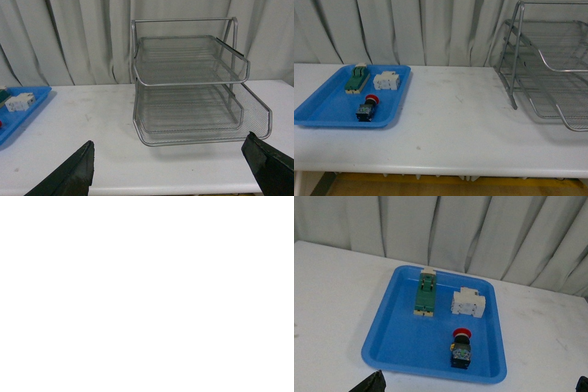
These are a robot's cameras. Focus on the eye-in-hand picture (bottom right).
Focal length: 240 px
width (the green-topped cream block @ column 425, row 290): 41 mm.
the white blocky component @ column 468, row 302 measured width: 76 mm.
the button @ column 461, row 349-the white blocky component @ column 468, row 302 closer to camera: The button.
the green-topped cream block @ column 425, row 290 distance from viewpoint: 551 mm.
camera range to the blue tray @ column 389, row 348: 452 mm.
